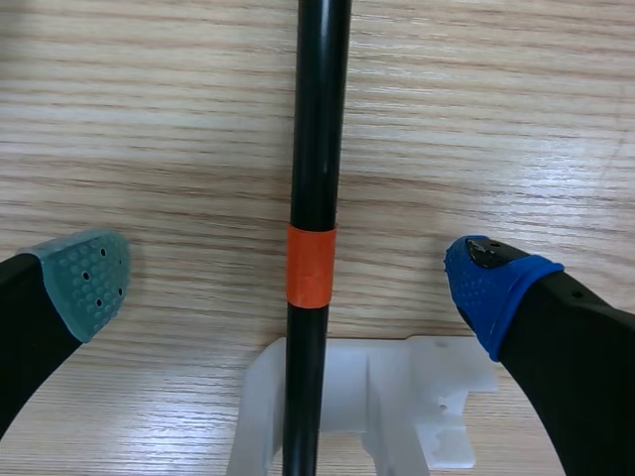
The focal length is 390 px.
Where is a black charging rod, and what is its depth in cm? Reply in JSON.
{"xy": [317, 139], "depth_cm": 8.9}
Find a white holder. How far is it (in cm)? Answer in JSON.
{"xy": [397, 398], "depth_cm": 12.6}
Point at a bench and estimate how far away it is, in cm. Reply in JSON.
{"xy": [516, 119], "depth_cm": 11.3}
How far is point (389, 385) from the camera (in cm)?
13.0
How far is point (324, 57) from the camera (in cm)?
8.3
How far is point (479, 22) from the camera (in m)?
0.102
